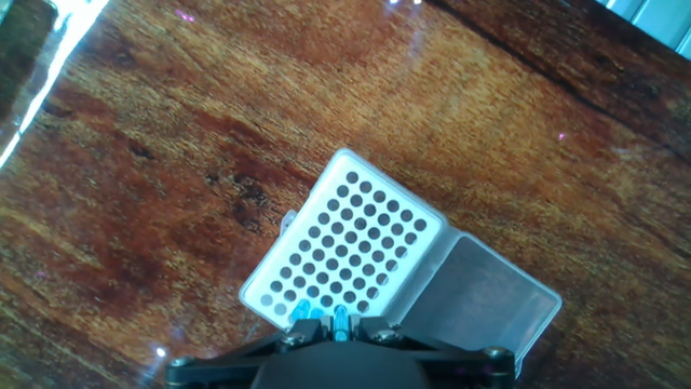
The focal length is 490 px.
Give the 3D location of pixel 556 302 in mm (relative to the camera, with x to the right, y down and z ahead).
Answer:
(144, 78, 340)

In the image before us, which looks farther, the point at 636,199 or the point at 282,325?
the point at 636,199

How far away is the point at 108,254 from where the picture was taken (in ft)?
1.210

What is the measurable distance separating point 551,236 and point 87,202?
1.139 feet

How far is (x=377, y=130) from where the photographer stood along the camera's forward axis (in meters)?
0.364

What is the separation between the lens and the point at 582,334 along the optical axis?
0.367 meters

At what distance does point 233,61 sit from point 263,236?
13.2cm

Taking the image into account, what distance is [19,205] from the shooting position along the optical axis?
368 millimetres

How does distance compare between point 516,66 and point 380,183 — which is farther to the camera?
point 516,66

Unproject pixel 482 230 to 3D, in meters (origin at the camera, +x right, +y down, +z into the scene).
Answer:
(0.100, 0.030, 0.365)

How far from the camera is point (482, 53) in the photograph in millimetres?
361

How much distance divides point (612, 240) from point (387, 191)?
184 millimetres

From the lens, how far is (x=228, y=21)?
14.28 inches

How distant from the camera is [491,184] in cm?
36.4

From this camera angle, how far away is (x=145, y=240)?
36.8cm

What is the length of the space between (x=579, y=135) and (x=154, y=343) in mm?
353

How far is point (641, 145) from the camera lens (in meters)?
0.362

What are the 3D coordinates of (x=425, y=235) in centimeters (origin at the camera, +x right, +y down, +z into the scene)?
(4.9, 2.8, 30.7)

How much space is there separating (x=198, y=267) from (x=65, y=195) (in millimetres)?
113

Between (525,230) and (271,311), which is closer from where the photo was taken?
(271,311)

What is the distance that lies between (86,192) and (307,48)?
0.197 m
